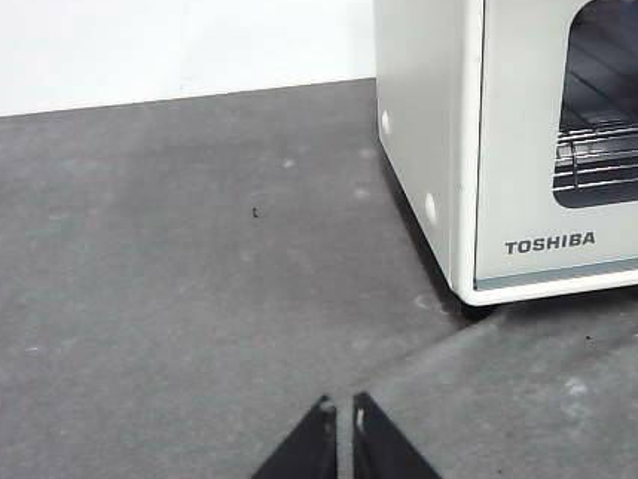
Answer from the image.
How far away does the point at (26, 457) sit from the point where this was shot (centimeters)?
around 29.0 cm
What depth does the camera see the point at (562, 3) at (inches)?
around 9.7 in
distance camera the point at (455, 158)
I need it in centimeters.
around 27.9 cm
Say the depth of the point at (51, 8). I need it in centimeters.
around 64.1 cm
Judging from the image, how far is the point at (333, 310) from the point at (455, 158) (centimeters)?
around 12.0 cm
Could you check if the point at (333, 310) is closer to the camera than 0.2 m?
no
